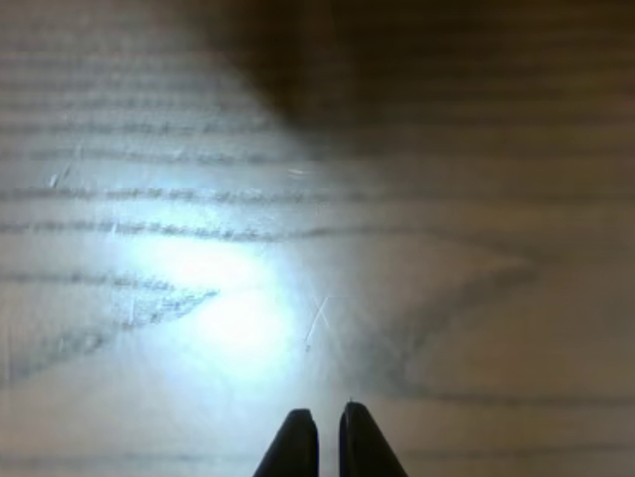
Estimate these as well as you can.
**Question:** Depth order question: does the desk at (552, 199) come after point (582, 467) going away from the camera? (Y/N)
**Answer:** N

**Question:** Point (564, 113) nearer to the lens than point (250, 358)? (Y/N)
**Answer:** Y

**Question:** Camera-wise, point (29, 452) or point (53, 11), which is closer? Answer in a sentence.
**Answer:** Between point (29, 452) and point (53, 11), the lens is nearest to point (53, 11).

